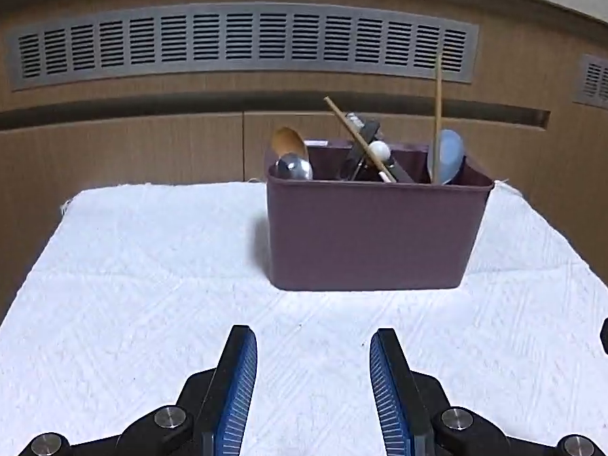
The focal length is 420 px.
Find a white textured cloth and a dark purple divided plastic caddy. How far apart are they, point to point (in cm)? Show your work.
White textured cloth: pixel (145, 276), depth ≈ 36.2 cm
Dark purple divided plastic caddy: pixel (333, 233), depth ≈ 33.2 cm
Gap across the image ≈ 17.5 cm
Depth gap = 36.2 - 33.2 = 3.0 cm
Straight-line distance = sqrt(gap across the image^2 + depth gap^2) = sqrt(17.5^2 + 3.0^2) = 17.8 cm
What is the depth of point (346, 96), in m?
0.50
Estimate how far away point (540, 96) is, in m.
0.52
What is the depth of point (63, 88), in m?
0.43
